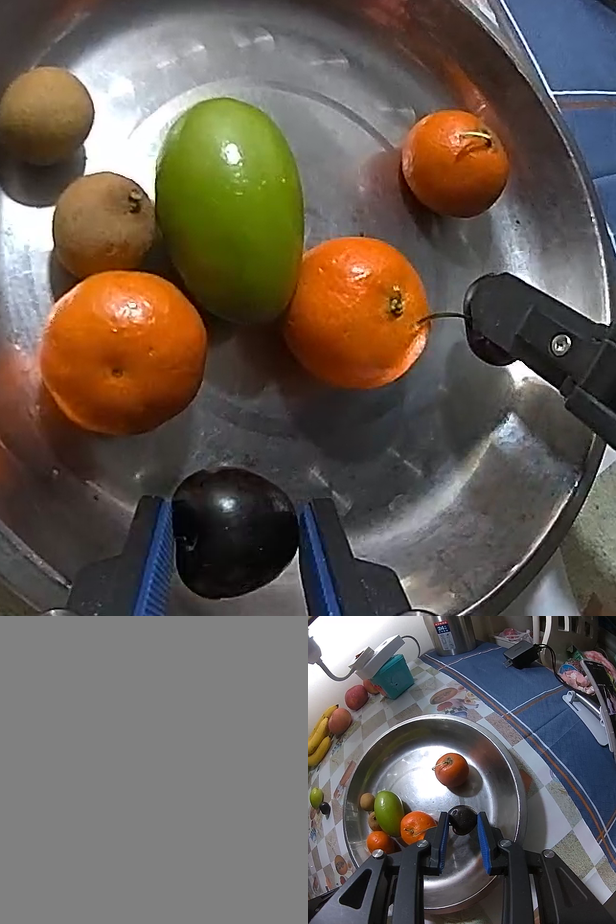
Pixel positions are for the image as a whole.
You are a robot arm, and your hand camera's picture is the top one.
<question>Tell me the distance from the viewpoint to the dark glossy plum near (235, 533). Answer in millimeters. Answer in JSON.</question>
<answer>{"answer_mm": 113}</answer>
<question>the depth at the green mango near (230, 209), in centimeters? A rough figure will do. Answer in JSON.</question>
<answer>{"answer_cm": 13}</answer>
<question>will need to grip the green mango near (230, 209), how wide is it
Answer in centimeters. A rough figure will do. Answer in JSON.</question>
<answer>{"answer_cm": 4}</answer>
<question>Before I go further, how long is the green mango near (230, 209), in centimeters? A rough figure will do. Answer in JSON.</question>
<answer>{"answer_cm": 6}</answer>
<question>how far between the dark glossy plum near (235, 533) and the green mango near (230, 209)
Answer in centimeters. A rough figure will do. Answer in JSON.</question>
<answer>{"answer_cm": 7}</answer>
